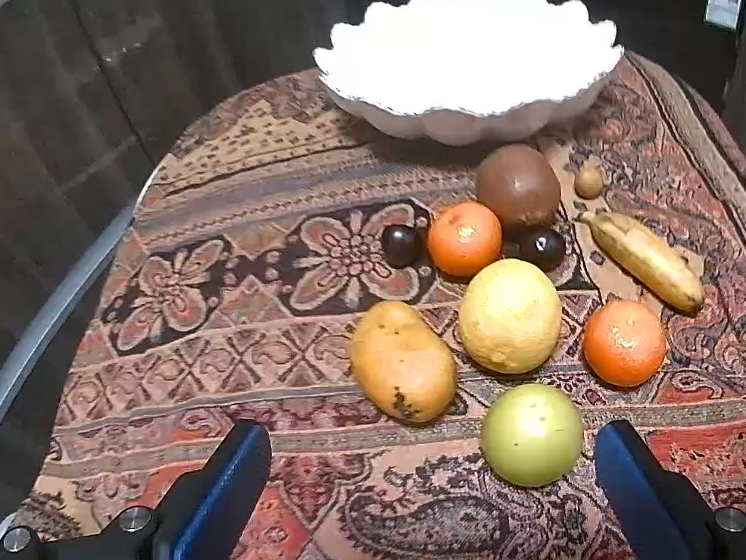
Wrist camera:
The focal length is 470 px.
What's the grasp width for the large yellow citrus located at (511, 301)?
5.1 cm.
How wide is the brown round fruit located at (515, 179) from the gripper's point of view?
5.5 cm.
In this image, which is closer: the banana located at (625, 240) or the large yellow citrus located at (511, 301)?
The large yellow citrus.
How far is it from the banana located at (625, 240) over to the white scalloped bowl located at (473, 66)?
28.5 cm.
Seen from the camera, which is farther off, the brown round fruit located at (515, 179) or the green round fruit located at (532, 432)?
The brown round fruit.
